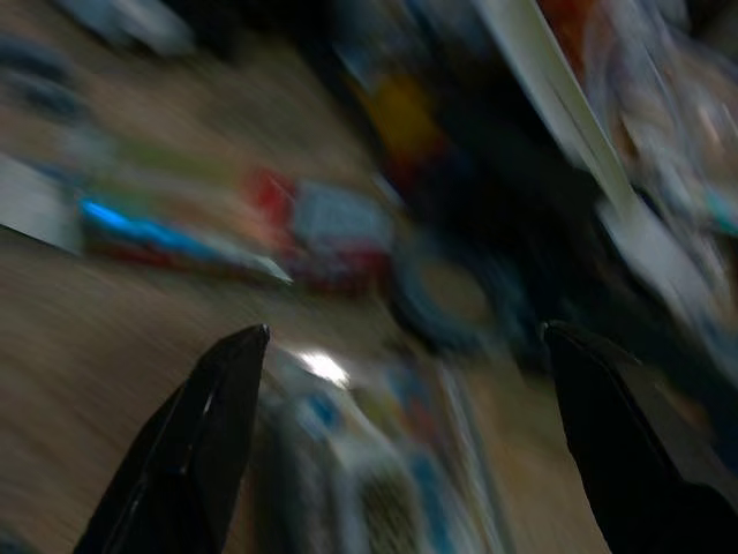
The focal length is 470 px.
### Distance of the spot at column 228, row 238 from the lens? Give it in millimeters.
The camera is 208mm from the spot at column 228, row 238.

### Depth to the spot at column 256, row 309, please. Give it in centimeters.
Close to 21.5cm.

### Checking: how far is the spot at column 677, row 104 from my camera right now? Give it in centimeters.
It's about 50.4cm away.

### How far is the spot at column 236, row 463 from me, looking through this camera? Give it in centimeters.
Estimated at 8.5cm.

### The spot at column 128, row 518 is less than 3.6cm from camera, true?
No.

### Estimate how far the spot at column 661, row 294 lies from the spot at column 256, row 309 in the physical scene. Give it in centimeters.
Estimated: 19.4cm.

